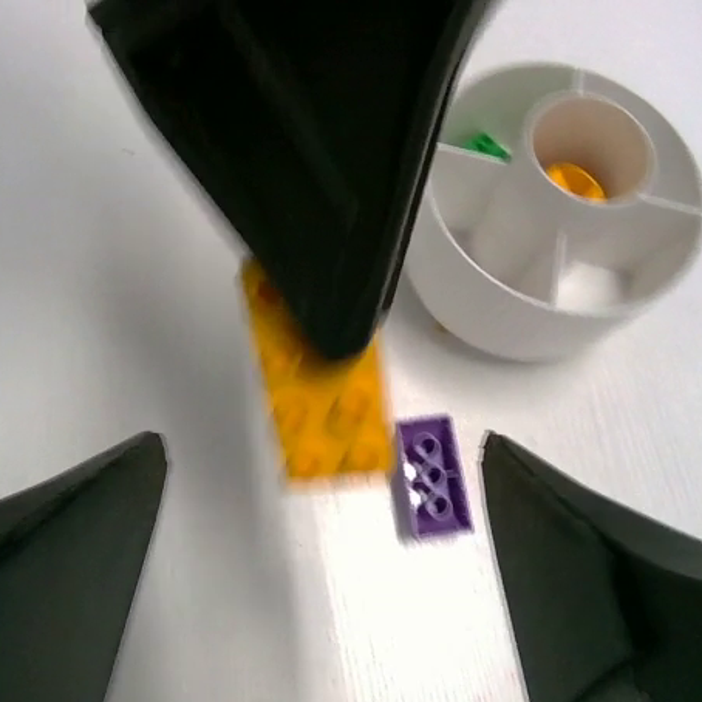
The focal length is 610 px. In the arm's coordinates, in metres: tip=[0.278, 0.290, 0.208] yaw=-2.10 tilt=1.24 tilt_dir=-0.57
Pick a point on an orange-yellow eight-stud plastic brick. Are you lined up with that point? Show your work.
Orange-yellow eight-stud plastic brick: at (328, 405)
Spot straight below the gripper: (320, 454)
Error right in the picture ≈ 0.001 m
Error up in the picture ≈ 0.011 m
Picture right, in the arm's axes = (cos(yaw), sin(yaw)) = (cos(-2.10), sin(-2.10)) = (-0.505, -0.863)
Picture up, in the arm's axes = (-sin(yaw), cos(yaw)) = (0.863, -0.505)
Move = error right * picture right + error up * picture up = 0.001 * (-0.505, -0.863) + 0.011 * (0.863, -0.505) = (0.009, -0.006) m
Target = tip + move = (0.278, 0.290) + (0.009, -0.006) = (0.287, 0.284) m
Length of the move = sqrt(0.009^2 + (-0.006)^2) = 0.011 m
Lined up (within 0.02 m)? 0.011 < 0.02, so yes
